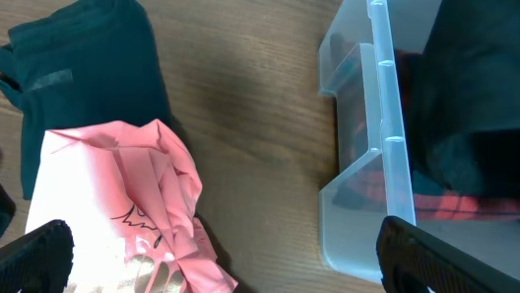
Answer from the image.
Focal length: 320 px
From the tips of the fingers, how far forward along the approach axis is the unpacked pink garment seen at (120, 186)?
10.1 cm

What's the horizontal offset of the container seen at (383, 22) from the tool tip in this view?
10.0 cm right

Tell me the sideways offset of the unpacked pink garment seen at (120, 186) relative to the end effector.
6.4 cm left

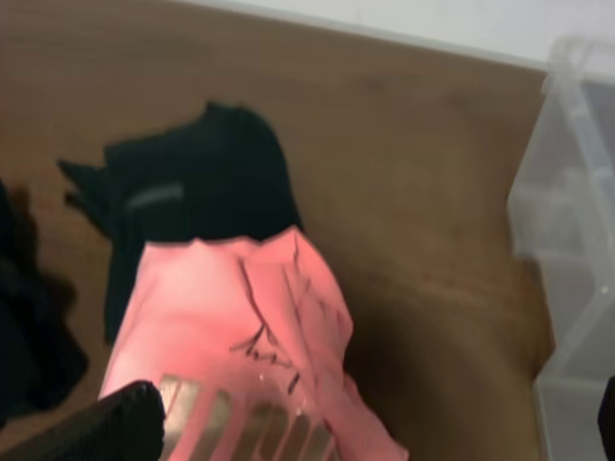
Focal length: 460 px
From the tips of the fingers, how far forward along the approach axis is the unpacked pink garment seen at (234, 336)?
10.9 cm

What's the horizontal offset of the unpacked pink garment seen at (234, 336) from the tool tip in this view?
6.6 cm left

Tell me the sideways offset of the dark teal garment seen at (191, 182) relative to the end effector.
12.4 cm left

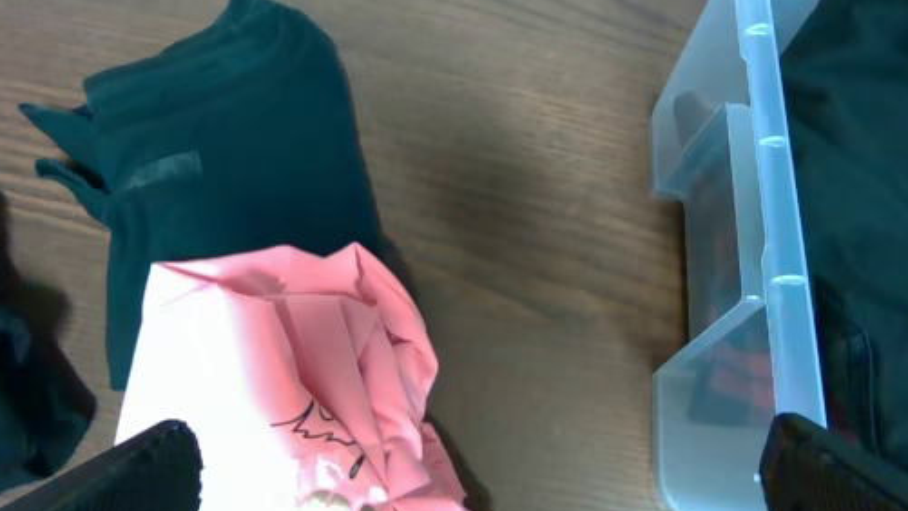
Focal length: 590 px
From the tips of the fingers, how far forward along the approach axis is the unpacked pink garment seen at (285, 357)?
10.2 cm

What's the horizontal offset of the dark teal garment seen at (207, 140) from the tool tip in this view?
12.6 cm left

Tell me the sideways offset of the unpacked pink garment seen at (285, 357) relative to the end effector.
6.6 cm left

